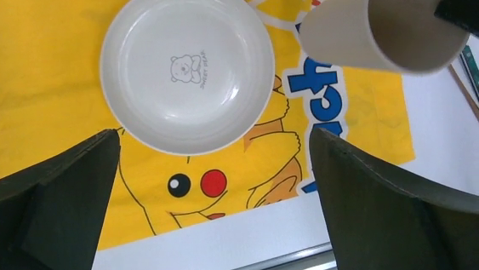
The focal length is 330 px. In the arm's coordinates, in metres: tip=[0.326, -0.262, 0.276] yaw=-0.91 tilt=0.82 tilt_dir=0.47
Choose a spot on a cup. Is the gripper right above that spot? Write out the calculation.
Cup: at (378, 25)
Where the gripper would land: (173, 96)
Offset right in the image ~ 0.185 m
Offset up in the image ~ 0.073 m
Image right, in the arm's axes = (cos(yaw), sin(yaw)) = (cos(-0.91), sin(-0.91)) = (0.614, -0.790)
Image up, in the arm's axes = (-sin(yaw), cos(yaw)) = (0.790, 0.614)
Move = offset right * image right + offset up * image up = 0.185 * (0.614, -0.790) + 0.073 * (0.790, 0.614) = (0.171, -0.101) m
Goal = tip + move = (0.326, -0.262) + (0.171, -0.101) = (0.497, -0.363) m
Distance to move = sqrt(0.171**2 + (-0.101)**2) = 0.199 m
Lined up (within 0.02 m)? 0.199 >= 0.02, so no
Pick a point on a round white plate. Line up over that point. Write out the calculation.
Round white plate: at (188, 59)
Where the gripper would land: (173, 96)
Offset right in the image ~ 0.018 m
Offset up in the image ~ 0.044 m
Image right, in the arm's axes = (cos(yaw), sin(yaw)) = (cos(-0.91), sin(-0.91)) = (0.614, -0.790)
Image up, in the arm's axes = (-sin(yaw), cos(yaw)) = (0.790, 0.614)
Move = offset right * image right + offset up * image up = 0.018 * (0.614, -0.790) + 0.044 * (0.790, 0.614) = (0.046, 0.013) m
Goal = tip + move = (0.326, -0.262) + (0.046, 0.013) = (0.372, -0.249) m
Distance to move = sqrt(0.046**2 + 0.013**2) = 0.048 m
Lined up already (within 0.02 m)? 0.048 >= 0.02, so no
